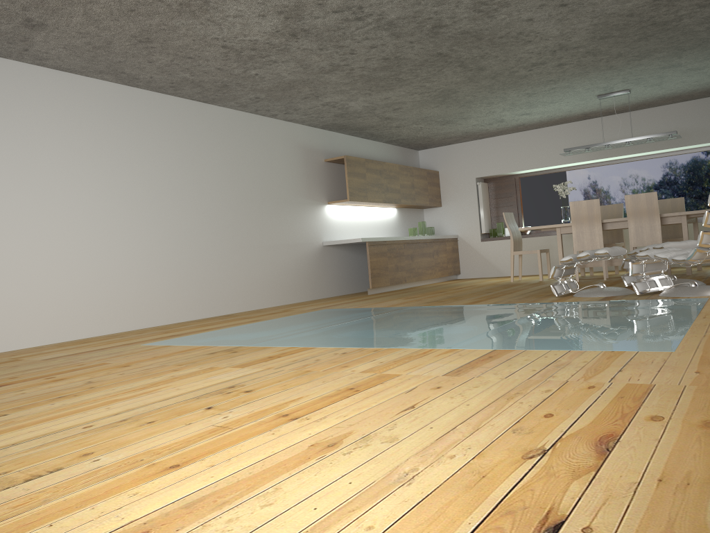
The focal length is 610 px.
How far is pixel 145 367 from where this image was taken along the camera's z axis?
352cm

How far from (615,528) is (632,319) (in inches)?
119

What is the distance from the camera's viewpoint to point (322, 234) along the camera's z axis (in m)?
8.79

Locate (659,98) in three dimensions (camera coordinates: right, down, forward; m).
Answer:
(4.35, -2.14, 8.77)

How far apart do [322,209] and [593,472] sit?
7597mm

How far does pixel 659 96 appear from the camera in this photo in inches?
342

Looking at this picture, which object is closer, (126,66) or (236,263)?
(126,66)

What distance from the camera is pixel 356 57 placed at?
5.91 meters

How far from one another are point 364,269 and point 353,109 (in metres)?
2.74

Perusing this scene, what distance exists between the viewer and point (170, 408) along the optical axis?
240 centimetres

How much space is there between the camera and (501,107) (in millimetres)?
8569

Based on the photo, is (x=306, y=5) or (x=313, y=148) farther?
(x=313, y=148)

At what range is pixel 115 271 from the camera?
5.92 meters

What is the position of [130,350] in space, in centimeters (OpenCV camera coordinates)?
(-160, 73, 438)

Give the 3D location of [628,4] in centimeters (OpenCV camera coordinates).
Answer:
(228, -203, 513)

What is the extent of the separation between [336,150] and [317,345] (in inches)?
229

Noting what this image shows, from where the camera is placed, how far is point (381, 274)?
8.85 metres

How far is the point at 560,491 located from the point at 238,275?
629 centimetres

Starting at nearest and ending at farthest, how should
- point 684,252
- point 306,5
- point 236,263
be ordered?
point 306,5, point 684,252, point 236,263

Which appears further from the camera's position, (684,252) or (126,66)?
(126,66)

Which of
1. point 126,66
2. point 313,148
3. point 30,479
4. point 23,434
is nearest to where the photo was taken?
point 30,479

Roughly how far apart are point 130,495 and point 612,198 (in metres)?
10.00

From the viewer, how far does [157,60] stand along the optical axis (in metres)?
5.53
